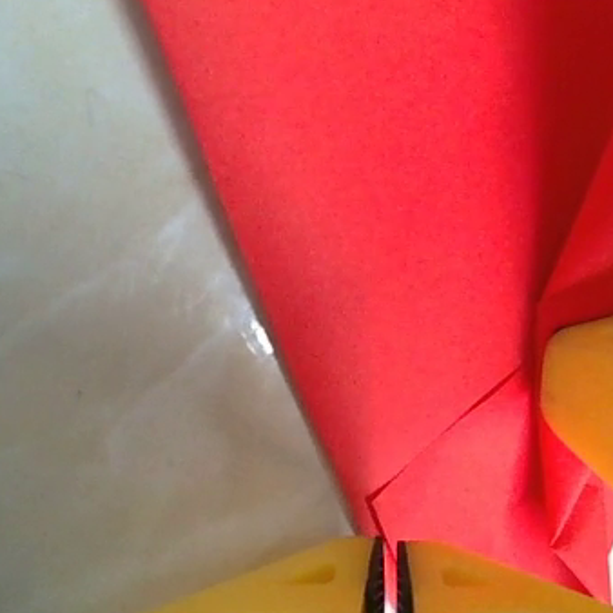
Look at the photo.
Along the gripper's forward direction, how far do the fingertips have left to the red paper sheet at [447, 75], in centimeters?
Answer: 1.8 centimeters
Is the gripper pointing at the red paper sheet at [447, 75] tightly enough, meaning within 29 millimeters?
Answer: no
